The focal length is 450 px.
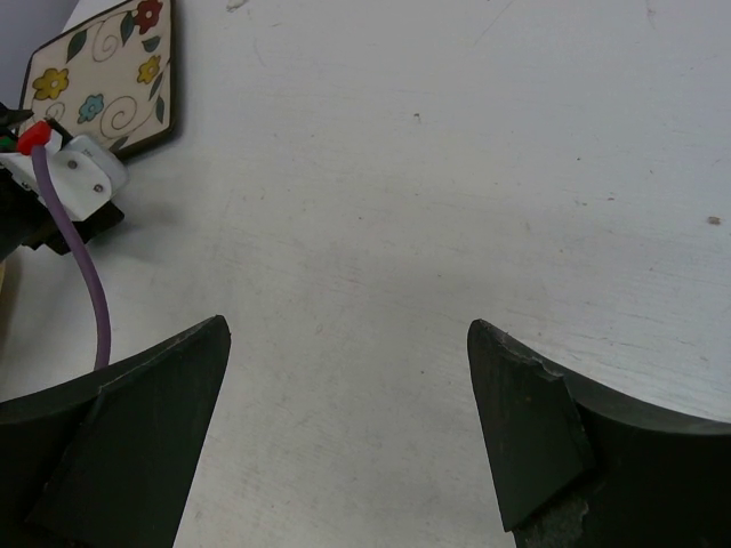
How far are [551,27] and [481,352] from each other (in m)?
0.304

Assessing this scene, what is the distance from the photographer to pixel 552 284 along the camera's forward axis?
0.275 metres

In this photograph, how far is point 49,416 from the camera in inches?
2.72

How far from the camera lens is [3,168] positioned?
303mm

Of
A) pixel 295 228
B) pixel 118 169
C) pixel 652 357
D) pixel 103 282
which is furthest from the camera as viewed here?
pixel 103 282

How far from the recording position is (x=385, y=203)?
330 mm

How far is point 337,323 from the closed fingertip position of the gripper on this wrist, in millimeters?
166

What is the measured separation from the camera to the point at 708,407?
9.13 inches

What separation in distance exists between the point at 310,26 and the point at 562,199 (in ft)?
0.929

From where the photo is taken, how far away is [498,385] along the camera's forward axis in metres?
0.118

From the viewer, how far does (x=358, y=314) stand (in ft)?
1.020

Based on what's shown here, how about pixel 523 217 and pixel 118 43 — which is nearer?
pixel 523 217

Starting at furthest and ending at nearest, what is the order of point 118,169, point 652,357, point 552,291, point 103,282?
1. point 103,282
2. point 118,169
3. point 552,291
4. point 652,357

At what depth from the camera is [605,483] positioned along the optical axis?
2.60 inches

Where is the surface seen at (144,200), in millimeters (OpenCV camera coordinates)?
(-206, -75, 413)

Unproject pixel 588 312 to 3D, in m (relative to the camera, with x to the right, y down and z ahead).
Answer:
(0.132, 0.019, 0.264)

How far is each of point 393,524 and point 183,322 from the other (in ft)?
0.716

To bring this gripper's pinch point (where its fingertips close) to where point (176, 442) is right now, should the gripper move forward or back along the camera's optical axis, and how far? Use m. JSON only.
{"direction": "back", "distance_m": 0.038}

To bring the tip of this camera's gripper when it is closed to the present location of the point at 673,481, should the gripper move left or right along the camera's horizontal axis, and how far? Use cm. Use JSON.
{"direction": "right", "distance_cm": 4.3}

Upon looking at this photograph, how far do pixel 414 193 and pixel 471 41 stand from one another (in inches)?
5.34

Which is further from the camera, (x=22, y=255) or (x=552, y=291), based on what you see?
(x=22, y=255)

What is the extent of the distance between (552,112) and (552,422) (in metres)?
0.283

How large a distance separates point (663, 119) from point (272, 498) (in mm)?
352

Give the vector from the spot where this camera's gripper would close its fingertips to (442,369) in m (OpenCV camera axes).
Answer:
(0.054, 0.039, 0.132)

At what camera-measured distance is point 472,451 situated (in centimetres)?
26.2

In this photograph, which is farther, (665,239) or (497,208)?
(497,208)

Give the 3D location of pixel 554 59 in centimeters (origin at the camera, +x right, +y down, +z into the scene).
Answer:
(13.6, -16.0, 32.0)
